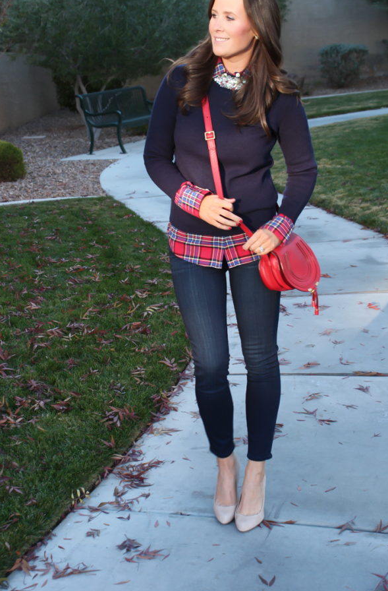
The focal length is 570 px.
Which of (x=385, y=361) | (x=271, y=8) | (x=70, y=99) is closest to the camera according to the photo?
(x=271, y=8)

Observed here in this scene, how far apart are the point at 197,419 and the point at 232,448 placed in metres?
0.70

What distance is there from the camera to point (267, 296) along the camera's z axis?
2024 mm

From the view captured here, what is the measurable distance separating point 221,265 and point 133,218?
501 cm

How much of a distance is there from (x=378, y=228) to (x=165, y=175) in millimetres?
4210

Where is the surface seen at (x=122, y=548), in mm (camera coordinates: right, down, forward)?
(-261, 918, 2096)

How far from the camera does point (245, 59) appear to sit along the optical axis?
197cm

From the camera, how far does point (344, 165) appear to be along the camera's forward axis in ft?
28.5

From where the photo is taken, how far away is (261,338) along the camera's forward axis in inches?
80.5

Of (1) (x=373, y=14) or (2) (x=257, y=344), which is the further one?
(1) (x=373, y=14)

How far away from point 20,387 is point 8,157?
23.8 ft

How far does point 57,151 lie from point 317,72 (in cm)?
1545

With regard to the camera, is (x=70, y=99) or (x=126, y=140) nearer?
(x=126, y=140)

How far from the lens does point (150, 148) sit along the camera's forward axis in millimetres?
2078

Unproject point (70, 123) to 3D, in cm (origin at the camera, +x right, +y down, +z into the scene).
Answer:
(-410, -568, 1884)

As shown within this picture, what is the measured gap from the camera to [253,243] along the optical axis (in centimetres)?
189

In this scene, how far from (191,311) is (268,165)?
1.91 feet

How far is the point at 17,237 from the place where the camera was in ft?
20.6

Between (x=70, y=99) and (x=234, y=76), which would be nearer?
(x=234, y=76)

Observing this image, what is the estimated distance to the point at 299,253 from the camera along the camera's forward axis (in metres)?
2.03

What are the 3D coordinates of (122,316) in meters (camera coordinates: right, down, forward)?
(-0.52, 0.16, 4.18)

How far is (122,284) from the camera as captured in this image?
484cm

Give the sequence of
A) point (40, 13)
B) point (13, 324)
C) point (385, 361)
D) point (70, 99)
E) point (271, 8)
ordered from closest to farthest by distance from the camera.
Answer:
point (271, 8) → point (385, 361) → point (13, 324) → point (40, 13) → point (70, 99)
